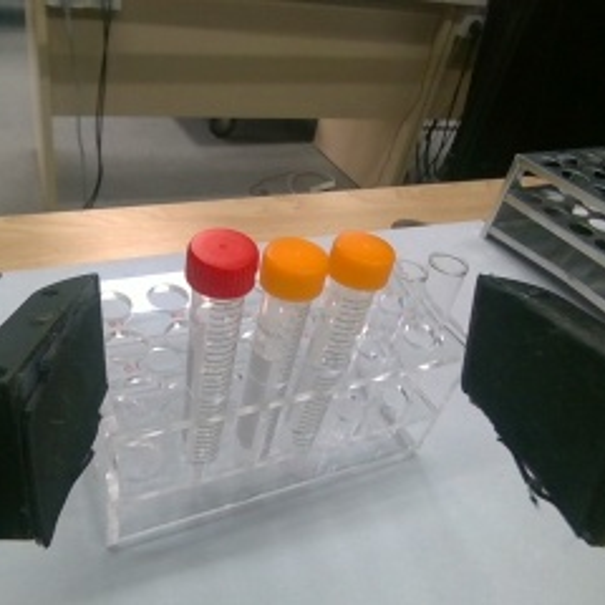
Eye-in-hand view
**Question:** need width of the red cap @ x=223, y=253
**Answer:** 20 millimetres

